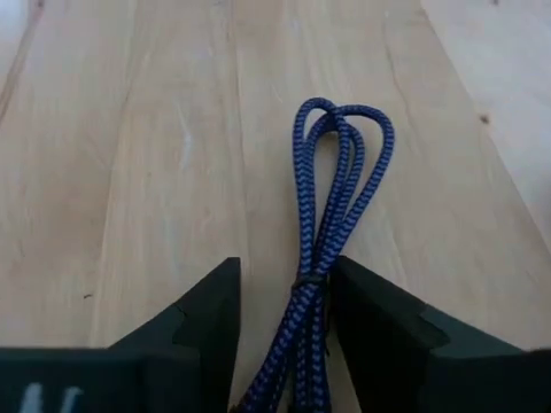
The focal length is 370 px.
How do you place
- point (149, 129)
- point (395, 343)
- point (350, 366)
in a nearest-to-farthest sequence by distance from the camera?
point (395, 343) → point (350, 366) → point (149, 129)

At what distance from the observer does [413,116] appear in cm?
12.2

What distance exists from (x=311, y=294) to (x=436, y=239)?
40 millimetres

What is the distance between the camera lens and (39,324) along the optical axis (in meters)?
0.084

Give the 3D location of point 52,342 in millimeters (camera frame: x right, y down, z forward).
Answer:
(-53, 32, 83)

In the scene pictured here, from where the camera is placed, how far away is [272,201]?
0.347ft

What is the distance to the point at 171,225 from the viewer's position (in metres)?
0.099

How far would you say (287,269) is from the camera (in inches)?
3.82

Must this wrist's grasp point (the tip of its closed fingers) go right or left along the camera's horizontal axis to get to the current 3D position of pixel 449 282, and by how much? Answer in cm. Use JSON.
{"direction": "right", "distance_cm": 4.1}

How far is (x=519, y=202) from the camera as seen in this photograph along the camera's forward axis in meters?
0.109

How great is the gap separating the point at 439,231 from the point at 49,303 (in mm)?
102

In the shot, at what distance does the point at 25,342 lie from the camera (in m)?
0.082

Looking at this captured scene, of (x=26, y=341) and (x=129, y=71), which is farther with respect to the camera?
(x=129, y=71)

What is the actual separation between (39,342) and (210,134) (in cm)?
7.2

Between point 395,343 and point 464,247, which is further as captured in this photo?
point 464,247

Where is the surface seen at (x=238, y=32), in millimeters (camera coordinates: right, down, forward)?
(-14, -65, 137)

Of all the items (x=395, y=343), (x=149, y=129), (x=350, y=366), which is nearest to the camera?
(x=395, y=343)

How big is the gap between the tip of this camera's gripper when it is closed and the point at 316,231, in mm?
17

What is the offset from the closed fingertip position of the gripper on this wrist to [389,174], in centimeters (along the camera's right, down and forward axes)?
(3.1, -2.8, 0.1)

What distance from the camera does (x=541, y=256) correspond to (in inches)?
3.98

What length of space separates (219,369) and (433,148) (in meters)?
0.089

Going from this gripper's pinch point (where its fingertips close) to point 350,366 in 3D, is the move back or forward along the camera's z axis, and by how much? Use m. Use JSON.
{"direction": "back", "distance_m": 0.020}

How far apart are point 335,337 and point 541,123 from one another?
97 millimetres

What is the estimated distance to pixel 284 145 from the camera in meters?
0.115

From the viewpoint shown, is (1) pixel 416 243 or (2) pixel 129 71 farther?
(2) pixel 129 71

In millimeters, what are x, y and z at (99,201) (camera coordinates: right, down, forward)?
(-50, -1, 101)

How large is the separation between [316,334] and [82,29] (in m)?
0.141
